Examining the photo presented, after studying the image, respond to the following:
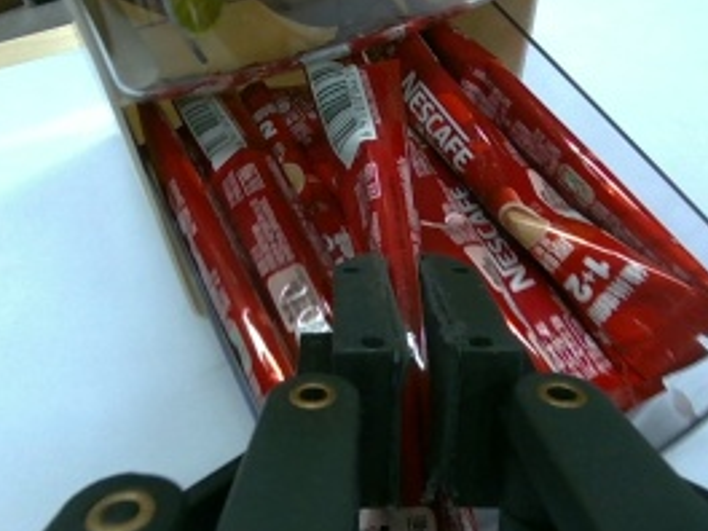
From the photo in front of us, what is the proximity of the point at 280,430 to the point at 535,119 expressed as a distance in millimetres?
136

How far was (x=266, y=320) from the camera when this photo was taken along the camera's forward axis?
5.19 inches

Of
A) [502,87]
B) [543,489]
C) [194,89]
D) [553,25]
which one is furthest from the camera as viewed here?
[553,25]

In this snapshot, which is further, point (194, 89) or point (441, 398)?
point (194, 89)

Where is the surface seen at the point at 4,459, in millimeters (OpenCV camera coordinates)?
(-113, 63, 187)

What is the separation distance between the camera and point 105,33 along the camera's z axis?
12.1cm

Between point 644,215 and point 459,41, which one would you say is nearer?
point 644,215

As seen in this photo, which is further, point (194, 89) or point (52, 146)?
point (52, 146)

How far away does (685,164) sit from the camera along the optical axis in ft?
0.848

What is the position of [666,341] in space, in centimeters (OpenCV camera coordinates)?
(7.8, 1.9, 14.5)

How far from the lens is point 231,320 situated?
13.3 cm

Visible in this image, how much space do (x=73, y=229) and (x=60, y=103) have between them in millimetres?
107

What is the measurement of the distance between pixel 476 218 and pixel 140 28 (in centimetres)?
9.9

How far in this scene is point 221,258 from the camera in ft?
0.469

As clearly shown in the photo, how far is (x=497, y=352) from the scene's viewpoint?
76 mm

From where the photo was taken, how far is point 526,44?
18.0 centimetres

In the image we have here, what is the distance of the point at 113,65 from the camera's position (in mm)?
125

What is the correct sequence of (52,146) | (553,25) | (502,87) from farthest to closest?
(553,25), (52,146), (502,87)

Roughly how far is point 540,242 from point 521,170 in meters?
0.024

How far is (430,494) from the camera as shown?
0.086m

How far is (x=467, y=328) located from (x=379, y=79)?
0.073m

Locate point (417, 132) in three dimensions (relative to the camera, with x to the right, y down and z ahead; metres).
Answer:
(0.019, -0.041, 0.180)

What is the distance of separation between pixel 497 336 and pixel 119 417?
0.157 meters
